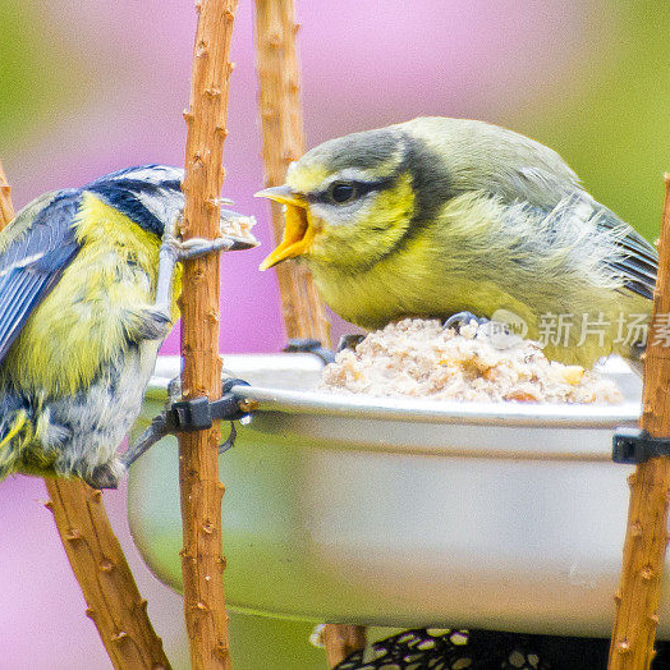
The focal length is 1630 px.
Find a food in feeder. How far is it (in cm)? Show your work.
Position in the image: (462, 366)
Edge pixels: (326, 366), (615, 384)
Apparent size = sqrt((615 - 326)**2 + (384 - 366)**2) = 290 px
Physical size ~ 6.6 cm
Depth = focal length * physical size / apparent size = 1630 * 6.6 / 290 = 37.1 cm
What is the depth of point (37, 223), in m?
0.38
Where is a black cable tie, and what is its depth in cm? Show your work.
Position in the image: (207, 409)
Edge pixels: (170, 422), (243, 398)
Apparent size = sqrt((243 - 170)**2 + (422 - 398)**2) = 77 px
Physical size ~ 1.5 cm
Depth = focal length * physical size / apparent size = 1630 * 1.5 / 77 = 31.8 cm
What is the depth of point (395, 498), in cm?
32.5
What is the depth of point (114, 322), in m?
0.36
